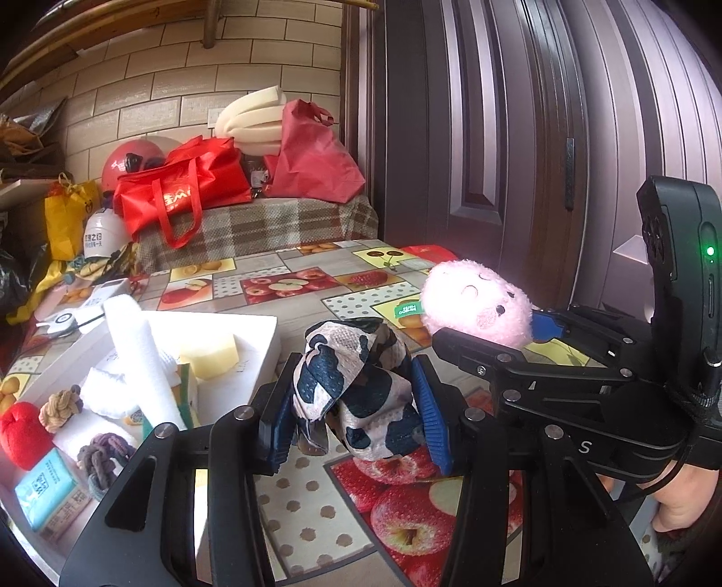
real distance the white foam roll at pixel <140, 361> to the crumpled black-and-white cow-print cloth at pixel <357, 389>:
11.2 cm
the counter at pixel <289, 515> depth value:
12.6 cm
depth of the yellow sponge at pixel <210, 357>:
23.0 cm
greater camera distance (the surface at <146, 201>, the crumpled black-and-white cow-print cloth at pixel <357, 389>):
the surface at <146, 201>
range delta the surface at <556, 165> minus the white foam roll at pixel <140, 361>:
28.0 cm
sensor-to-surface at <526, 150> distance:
52.8 cm
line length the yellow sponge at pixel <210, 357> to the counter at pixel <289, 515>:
16.1 cm
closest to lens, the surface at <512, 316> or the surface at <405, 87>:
the surface at <512, 316>
